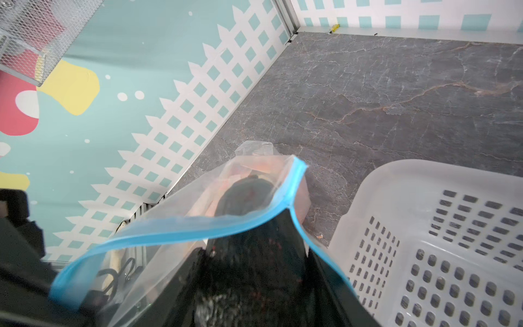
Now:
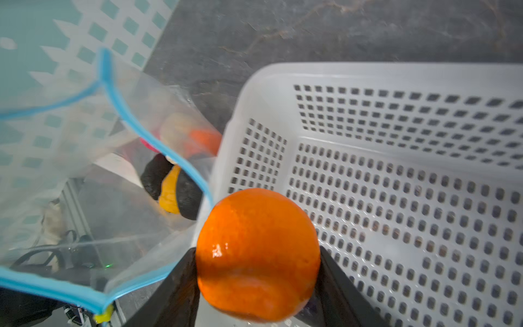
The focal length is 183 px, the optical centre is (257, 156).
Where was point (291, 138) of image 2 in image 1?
[404, 239]
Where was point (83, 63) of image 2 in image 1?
[183, 112]
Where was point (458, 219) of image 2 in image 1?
out of view
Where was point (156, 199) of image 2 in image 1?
hidden
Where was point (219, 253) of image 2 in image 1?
moved
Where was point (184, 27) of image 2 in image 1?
[271, 90]
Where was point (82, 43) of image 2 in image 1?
[187, 97]
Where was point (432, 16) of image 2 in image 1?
out of view
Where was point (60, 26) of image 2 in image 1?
[176, 84]
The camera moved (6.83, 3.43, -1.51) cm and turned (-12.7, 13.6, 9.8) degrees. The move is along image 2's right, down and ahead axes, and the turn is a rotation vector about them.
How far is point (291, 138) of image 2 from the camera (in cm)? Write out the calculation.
Same point in image 1: (404, 239)
Lens distortion: small
Corrected for the turn = (404, 239) rotated by (12.7, -13.6, -9.8) degrees = (344, 169)
Disparity in x = 344 − 291 = 53 px
Pixels from centre = 344 − 257 = 87 px
Depth = (focal length × move right − pixels from centre × move ahead) ÷ disparity = (183 × 6.83 − 87 × (-1.51)) ÷ 53 = (1249.89 − (-131.37)) ÷ 53 = 1381.26 ÷ 53 = 26.1 cm
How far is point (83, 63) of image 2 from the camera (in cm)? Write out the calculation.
Same point in image 1: (183, 112)
Lens distortion: small, but non-square pixels can throw off triangulation
Depth by eye ≈ 45.7 cm
